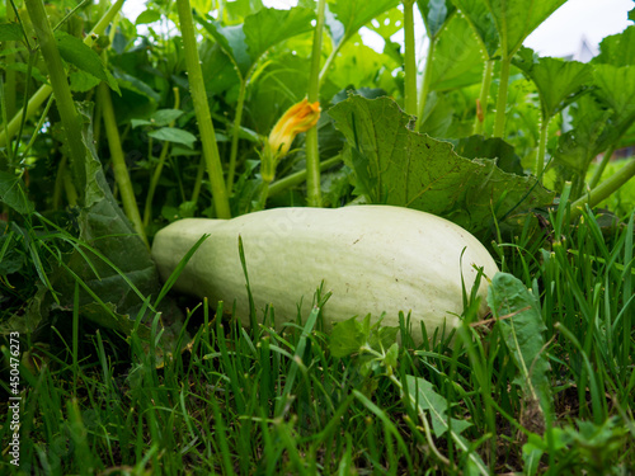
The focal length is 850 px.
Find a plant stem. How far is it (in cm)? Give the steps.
Position in the image: (120, 161)
Endpoints: (100, 84), (146, 244)
Size in the image = sqrt((146 - 100)^2 + (244 - 84)^2) = 166 px
True size: about 17.8 cm
Distance = focal length * true size / size in the image = 850 * 17.8 / 166 = 91.1 cm
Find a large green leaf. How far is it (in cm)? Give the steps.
Position in the image: (428, 168)
Endpoints: (329, 114), (548, 203)
Size in the image = sqrt((548 - 329)^2 + (203 - 114)^2) = 236 px
True size: about 21.7 cm
Distance = focal length * true size / size in the image = 850 * 21.7 / 236 = 78.2 cm
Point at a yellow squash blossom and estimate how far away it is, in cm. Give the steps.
Position in the image: (287, 135)
Endpoints: (260, 173), (315, 102)
Size in the image = sqrt((315 - 260)^2 + (173 - 102)^2) = 90 px
True size: about 9.0 cm
Distance = focal length * true size / size in the image = 850 * 9.0 / 90 = 85.0 cm
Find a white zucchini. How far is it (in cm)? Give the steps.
Position in the image: (330, 257)
Endpoints: (153, 254), (495, 272)
Size in the image = sqrt((495 - 153)^2 + (272 - 254)^2) = 342 px
True size: about 29.6 cm
Distance = focal length * true size / size in the image = 850 * 29.6 / 342 = 73.6 cm
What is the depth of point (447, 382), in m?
0.616
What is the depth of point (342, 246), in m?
0.728
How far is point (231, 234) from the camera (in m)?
0.801
